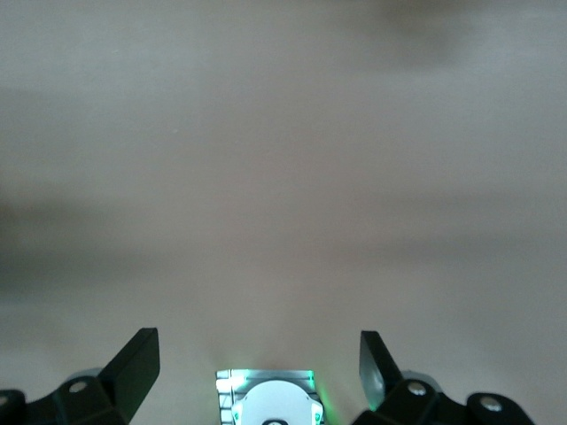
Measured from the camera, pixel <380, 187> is 574 mm away.
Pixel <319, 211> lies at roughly 586 mm from the camera.
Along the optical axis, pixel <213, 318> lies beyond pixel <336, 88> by 118 mm.
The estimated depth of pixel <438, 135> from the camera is 548 mm.
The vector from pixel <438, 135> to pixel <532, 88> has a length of 155 mm.
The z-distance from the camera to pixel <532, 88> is 526 mm.
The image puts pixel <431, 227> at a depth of 592 mm.
